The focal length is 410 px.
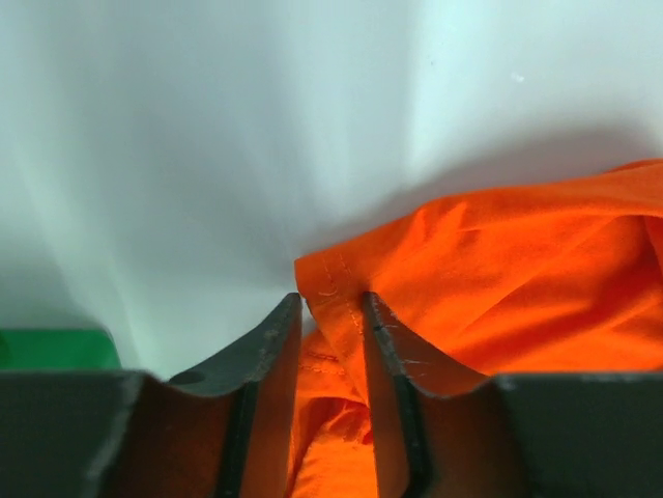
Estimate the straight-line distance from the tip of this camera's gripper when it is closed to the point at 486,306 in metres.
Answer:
0.059

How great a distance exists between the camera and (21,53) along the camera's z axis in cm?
11.5

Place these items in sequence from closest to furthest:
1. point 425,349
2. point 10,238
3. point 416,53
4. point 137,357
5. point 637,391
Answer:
point 637,391 < point 425,349 < point 416,53 < point 10,238 < point 137,357

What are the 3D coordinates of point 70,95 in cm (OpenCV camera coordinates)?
(-8.0, -4.7, 12.1)

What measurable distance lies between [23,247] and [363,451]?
0.522ft

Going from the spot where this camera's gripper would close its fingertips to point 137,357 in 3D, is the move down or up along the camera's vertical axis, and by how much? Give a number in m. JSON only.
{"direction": "down", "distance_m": 0.027}

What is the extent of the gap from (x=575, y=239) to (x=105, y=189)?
163 mm

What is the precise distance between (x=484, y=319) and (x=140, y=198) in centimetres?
13.4

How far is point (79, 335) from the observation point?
6.29 inches

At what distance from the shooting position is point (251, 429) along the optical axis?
0.196ft

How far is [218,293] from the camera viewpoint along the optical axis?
6.16 inches

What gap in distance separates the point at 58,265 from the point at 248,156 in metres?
0.085

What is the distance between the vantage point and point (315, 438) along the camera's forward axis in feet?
0.576

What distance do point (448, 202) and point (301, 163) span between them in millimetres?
50

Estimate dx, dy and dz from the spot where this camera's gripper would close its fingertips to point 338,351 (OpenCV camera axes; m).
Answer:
(0.003, 0.019, 0.003)

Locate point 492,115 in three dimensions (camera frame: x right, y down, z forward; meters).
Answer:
(0.050, -0.043, 0.127)

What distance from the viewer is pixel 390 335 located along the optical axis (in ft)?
0.328

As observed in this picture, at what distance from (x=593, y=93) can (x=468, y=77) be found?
40mm

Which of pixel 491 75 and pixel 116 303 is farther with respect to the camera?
pixel 116 303

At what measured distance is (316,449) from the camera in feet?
0.587

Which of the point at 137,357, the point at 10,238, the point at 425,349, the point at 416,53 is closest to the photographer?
the point at 425,349

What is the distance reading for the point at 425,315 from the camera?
0.153 meters

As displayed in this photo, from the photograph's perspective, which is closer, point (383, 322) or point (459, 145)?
point (383, 322)

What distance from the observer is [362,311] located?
14.3 centimetres

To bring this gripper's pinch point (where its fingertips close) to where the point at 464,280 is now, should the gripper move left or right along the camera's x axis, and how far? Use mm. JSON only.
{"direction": "right", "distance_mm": 49}

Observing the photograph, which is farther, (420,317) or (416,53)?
(420,317)

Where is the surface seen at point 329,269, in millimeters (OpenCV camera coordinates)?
(-2, 6, 144)
